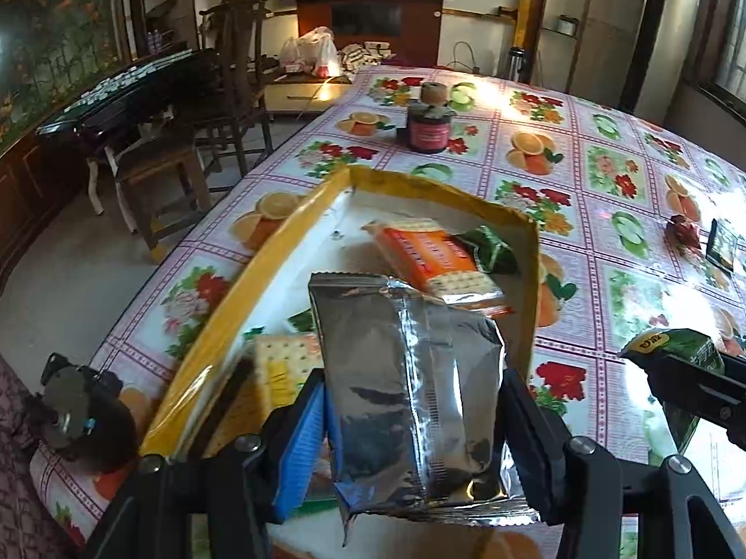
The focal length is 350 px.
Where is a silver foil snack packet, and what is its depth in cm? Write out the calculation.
Position in the image: (415, 367)
Opposite edges: (328, 400), (498, 396)
Size in pixels = sqrt((498 - 328)^2 + (400 - 396)^2) = 170 px
Actual size: about 5.3 cm
Distance = focal length * actual size / size in pixels = 350 * 5.3 / 170 = 10.9 cm
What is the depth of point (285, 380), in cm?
17.6
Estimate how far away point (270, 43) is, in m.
2.06
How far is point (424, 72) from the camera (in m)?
0.55
